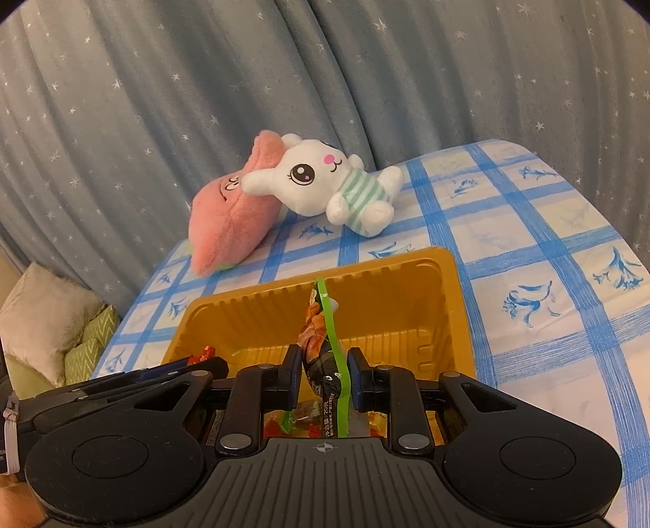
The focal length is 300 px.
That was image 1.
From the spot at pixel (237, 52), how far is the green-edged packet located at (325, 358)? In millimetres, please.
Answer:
around 536 millimeters
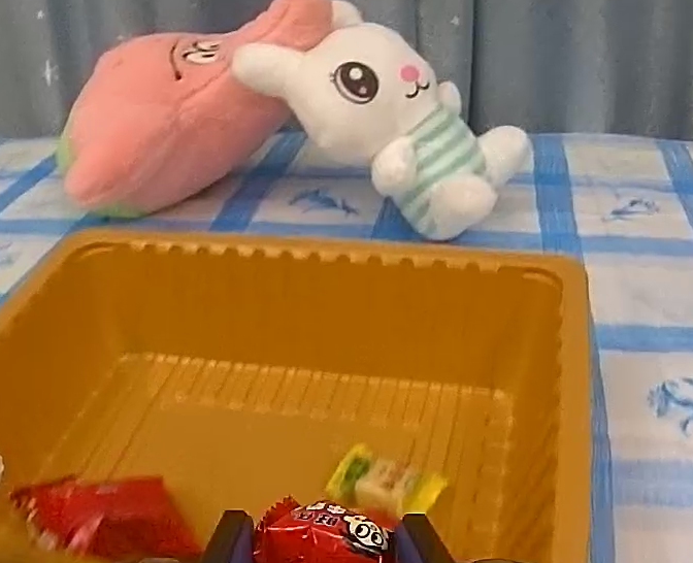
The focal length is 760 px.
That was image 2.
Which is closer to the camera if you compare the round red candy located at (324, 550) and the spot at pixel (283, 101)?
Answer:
the round red candy located at (324, 550)
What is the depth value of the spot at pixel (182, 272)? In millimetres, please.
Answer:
around 390 millimeters
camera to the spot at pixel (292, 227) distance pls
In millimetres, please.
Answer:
around 547 millimeters
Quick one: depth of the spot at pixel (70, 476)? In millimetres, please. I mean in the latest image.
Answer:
around 332 millimeters
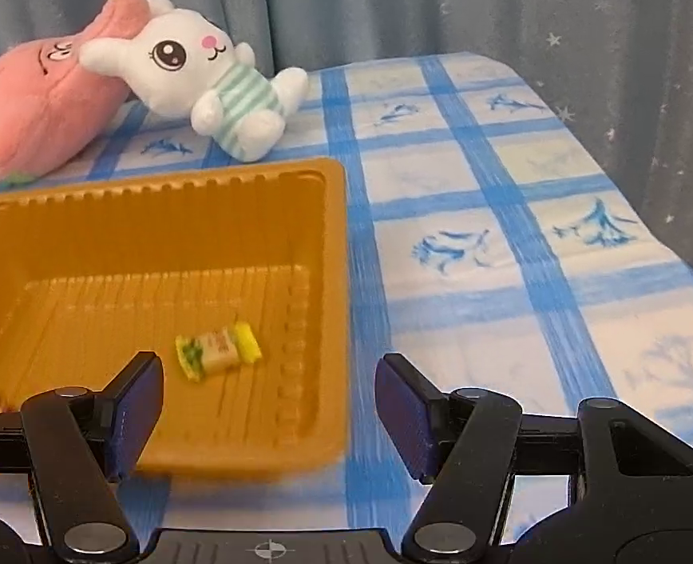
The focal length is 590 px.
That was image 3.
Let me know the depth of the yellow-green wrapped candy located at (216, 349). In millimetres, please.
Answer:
around 325 millimeters
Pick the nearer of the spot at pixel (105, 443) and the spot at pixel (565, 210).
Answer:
the spot at pixel (105, 443)
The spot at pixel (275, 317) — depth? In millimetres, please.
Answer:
around 358 millimeters
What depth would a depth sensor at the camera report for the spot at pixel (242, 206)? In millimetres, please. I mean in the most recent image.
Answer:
around 370 millimeters
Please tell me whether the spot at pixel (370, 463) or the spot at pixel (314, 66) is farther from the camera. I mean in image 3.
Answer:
the spot at pixel (314, 66)
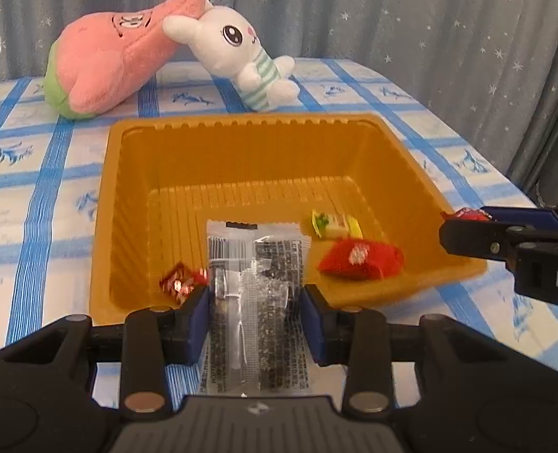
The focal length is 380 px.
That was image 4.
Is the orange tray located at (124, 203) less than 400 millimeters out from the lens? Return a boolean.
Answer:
true
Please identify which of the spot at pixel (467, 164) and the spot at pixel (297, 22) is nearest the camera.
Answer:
the spot at pixel (467, 164)
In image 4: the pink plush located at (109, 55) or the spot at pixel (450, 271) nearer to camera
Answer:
the spot at pixel (450, 271)
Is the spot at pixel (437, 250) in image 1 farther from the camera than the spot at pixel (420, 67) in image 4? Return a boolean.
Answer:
false
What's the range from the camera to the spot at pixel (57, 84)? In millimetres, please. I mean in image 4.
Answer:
around 385 millimeters
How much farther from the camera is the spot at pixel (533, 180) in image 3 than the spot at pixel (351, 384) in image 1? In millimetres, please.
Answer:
341 millimeters
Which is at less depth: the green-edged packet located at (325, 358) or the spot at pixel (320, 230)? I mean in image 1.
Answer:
the green-edged packet located at (325, 358)
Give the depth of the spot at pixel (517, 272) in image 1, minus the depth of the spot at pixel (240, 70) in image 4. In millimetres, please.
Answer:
-191 millimeters
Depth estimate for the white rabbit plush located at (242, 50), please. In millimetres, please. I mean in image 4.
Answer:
around 427 millimeters
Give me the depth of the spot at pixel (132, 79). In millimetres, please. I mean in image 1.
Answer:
around 466 millimeters
